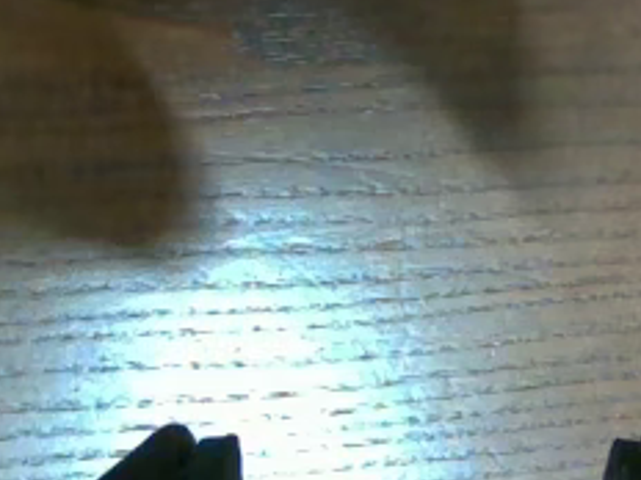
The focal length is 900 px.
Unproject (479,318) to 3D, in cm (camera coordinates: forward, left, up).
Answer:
(13.0, -2.3, -1.1)

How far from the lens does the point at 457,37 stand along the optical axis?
0.11 m

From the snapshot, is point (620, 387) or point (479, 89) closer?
point (479, 89)

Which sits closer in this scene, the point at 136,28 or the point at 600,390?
the point at 136,28

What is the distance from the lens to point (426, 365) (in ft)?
0.43

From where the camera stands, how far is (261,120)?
11.4 centimetres

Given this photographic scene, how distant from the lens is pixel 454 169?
121mm

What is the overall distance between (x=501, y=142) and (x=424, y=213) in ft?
0.05

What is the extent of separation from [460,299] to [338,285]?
0.02 meters

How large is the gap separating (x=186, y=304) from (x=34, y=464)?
3.0cm

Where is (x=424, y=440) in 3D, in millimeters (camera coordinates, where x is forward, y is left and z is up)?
(137, -16, -30)

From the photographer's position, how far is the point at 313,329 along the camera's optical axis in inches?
4.99

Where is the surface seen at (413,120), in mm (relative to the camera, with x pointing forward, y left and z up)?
(117, -12, 16)

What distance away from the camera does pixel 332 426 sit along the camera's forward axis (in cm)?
13.3

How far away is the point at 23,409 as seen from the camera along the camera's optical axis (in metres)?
0.12

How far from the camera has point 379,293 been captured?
0.13 metres

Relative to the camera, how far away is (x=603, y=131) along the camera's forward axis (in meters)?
0.12

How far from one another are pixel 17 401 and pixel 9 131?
0.04 m

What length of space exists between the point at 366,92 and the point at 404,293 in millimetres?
30

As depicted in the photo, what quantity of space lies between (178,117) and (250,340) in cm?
3.3
